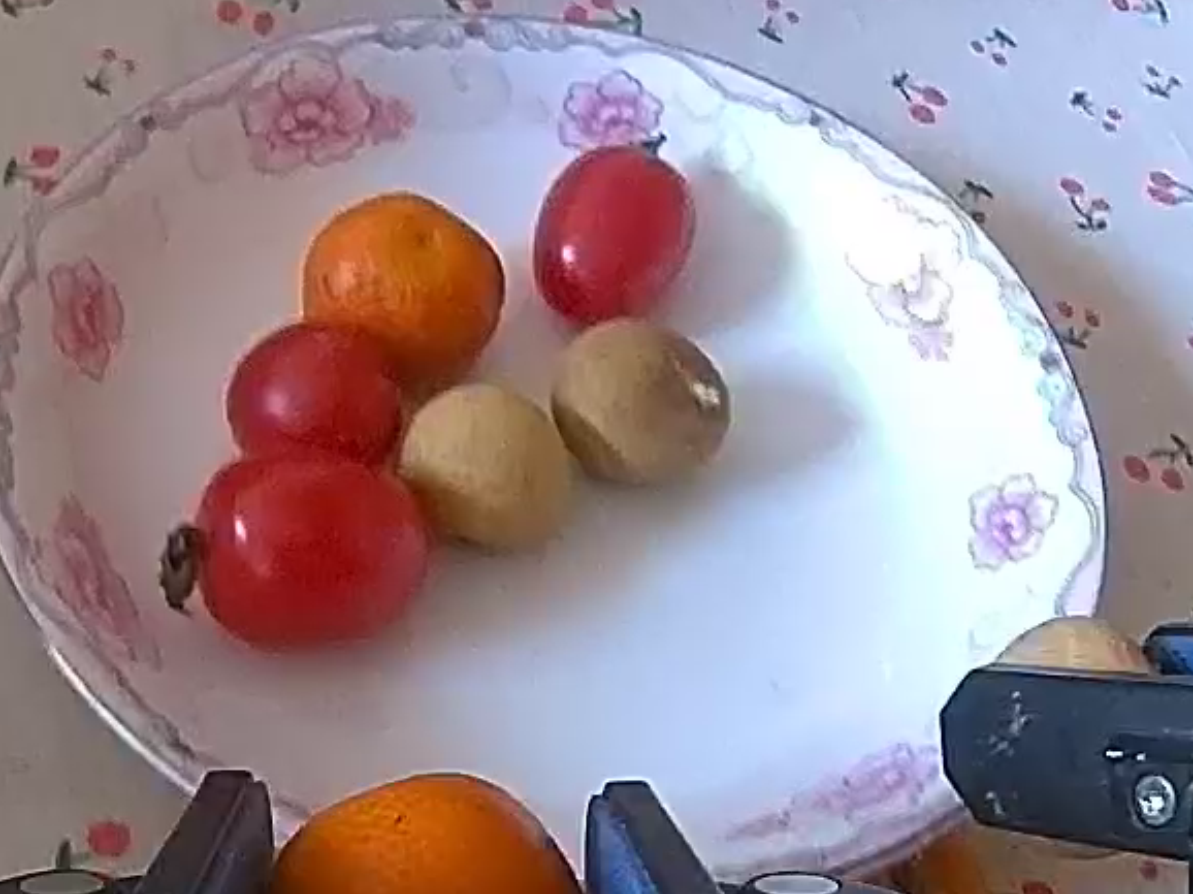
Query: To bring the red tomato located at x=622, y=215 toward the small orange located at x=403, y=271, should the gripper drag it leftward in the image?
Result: yes
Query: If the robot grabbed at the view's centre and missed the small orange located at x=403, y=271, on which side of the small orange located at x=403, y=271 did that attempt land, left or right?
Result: right
